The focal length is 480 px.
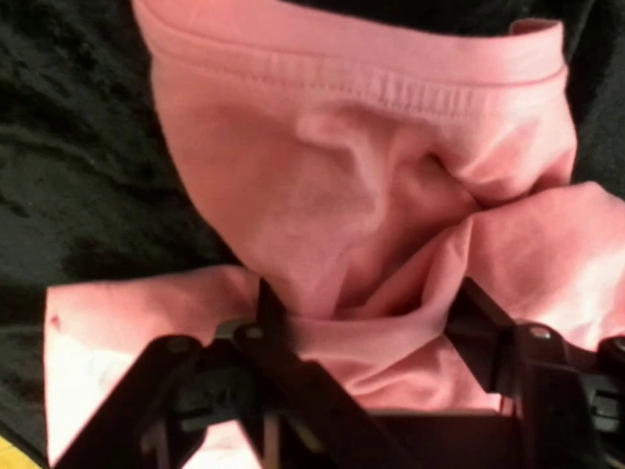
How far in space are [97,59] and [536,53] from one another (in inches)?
4.90

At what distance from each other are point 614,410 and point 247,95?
4.68 inches

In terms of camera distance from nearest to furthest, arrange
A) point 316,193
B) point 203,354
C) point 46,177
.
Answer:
1. point 203,354
2. point 316,193
3. point 46,177

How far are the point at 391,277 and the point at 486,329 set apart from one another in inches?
1.26

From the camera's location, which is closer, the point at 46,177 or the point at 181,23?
the point at 181,23

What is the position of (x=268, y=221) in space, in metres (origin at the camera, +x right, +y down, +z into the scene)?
(-0.013, -0.004, 0.140)

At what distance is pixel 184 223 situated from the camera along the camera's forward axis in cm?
17.4

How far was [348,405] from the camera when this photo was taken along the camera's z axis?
89mm

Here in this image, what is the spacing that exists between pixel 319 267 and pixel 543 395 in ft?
0.23

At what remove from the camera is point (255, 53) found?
119mm

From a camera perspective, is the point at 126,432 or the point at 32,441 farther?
the point at 32,441

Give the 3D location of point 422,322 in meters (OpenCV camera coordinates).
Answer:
(0.033, 0.026, 0.146)

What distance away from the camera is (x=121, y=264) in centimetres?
17.9

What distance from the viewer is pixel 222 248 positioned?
181 mm

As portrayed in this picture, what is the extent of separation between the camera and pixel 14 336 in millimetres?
191

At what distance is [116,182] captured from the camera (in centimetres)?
16.2

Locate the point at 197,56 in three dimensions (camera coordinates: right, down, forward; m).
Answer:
(-0.030, -0.046, 0.122)

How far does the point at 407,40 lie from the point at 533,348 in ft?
0.27

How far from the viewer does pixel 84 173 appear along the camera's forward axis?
0.521ft

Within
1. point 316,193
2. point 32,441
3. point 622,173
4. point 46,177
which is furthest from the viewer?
point 32,441

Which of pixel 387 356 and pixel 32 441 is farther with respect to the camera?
pixel 32 441

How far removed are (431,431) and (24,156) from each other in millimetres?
147

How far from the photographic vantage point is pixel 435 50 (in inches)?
4.87
